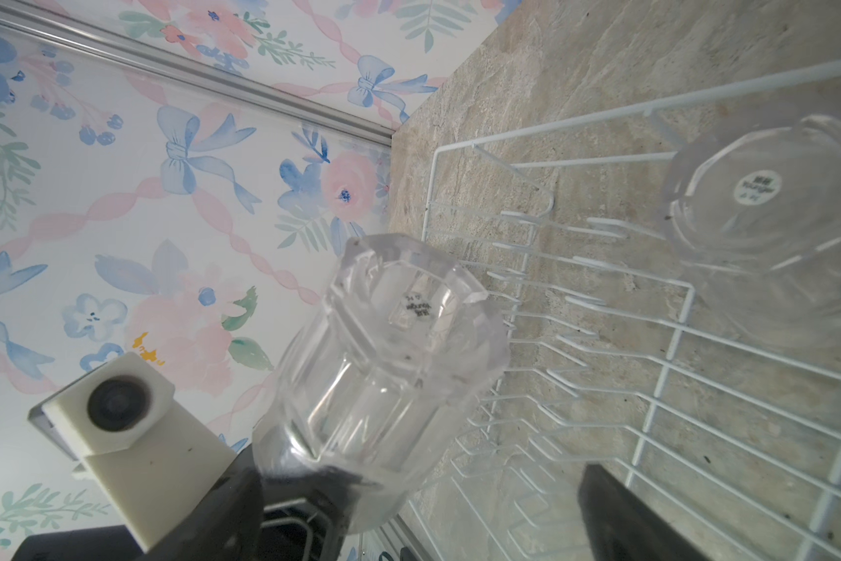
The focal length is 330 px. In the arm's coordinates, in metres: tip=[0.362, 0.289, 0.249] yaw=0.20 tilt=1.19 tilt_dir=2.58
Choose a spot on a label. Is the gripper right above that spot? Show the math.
Label: pixel (757, 188)
Where the gripper would land: (743, 426)
Offset right in the image ~ 0.056 m
Offset up in the image ~ 0.093 m
Image right, in the arm's axes = (cos(yaw), sin(yaw)) = (cos(0.20), sin(0.20)) = (0.980, 0.199)
Image up, in the arm's axes = (-sin(yaw), cos(yaw)) = (-0.199, 0.980)
Move = offset right * image right + offset up * image up = 0.056 * (0.980, 0.199) + 0.093 * (-0.199, 0.980) = (0.036, 0.102) m
Target = tip + move = (0.362, 0.289) + (0.036, 0.102) = (0.398, 0.391) m
Distance to move = sqrt(0.036**2 + 0.102**2) = 0.108 m
Lined up (within 0.02 m)? 0.108 >= 0.02, so no
